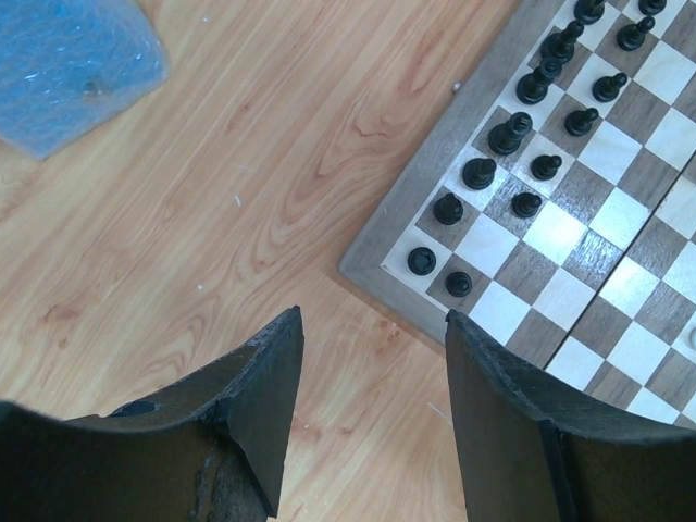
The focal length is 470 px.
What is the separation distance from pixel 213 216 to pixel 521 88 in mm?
216

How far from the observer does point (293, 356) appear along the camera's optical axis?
130mm

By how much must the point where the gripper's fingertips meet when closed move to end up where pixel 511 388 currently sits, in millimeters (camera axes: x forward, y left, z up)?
(-64, -22, -5)

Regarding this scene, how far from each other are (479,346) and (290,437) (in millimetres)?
246

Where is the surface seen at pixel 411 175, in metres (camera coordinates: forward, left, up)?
(0.292, -0.040, 0.053)

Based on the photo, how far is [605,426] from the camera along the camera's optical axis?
0.204 ft

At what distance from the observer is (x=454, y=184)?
0.952 feet

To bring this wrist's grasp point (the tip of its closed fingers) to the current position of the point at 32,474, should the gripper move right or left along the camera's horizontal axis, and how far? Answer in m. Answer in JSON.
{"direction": "left", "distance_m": 0.033}

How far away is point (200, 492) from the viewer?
64 millimetres

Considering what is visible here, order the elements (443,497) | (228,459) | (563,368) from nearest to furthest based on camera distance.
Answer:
(228,459) → (563,368) → (443,497)

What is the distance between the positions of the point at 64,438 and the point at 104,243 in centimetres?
32.3

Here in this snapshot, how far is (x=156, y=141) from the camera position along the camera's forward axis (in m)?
0.329

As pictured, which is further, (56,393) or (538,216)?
(56,393)

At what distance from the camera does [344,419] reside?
0.320 metres

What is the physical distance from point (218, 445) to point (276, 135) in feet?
0.913

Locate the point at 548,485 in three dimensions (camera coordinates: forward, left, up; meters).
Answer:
(0.060, -0.026, -0.030)

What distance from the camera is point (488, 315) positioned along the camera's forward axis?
28.8 cm

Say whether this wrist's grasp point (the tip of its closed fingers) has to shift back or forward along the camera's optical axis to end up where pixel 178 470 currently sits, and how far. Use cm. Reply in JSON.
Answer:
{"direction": "back", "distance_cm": 9.2}

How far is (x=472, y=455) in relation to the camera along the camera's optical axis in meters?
0.106

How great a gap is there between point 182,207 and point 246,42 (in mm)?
120

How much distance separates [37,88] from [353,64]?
18.6 cm

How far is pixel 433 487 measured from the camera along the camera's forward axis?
1.037ft

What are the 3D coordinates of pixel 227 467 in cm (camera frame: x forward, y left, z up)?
(7.4, 1.9, -3.2)

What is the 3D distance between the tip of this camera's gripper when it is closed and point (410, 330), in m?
0.174

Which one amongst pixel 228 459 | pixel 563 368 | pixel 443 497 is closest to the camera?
pixel 228 459

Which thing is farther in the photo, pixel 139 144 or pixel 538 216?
pixel 139 144

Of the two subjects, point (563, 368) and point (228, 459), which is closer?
point (228, 459)
